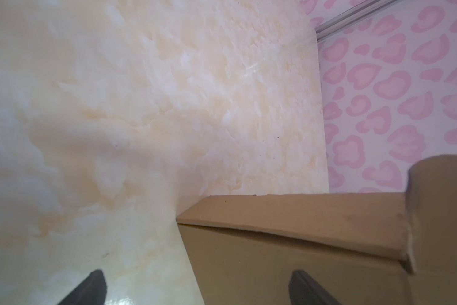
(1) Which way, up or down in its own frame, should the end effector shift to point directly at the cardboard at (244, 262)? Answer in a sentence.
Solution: Move the gripper down.
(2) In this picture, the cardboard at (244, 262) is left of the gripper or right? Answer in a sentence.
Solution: It's right for the cardboard at (244, 262).
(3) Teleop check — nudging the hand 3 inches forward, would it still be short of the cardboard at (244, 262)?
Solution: Nope
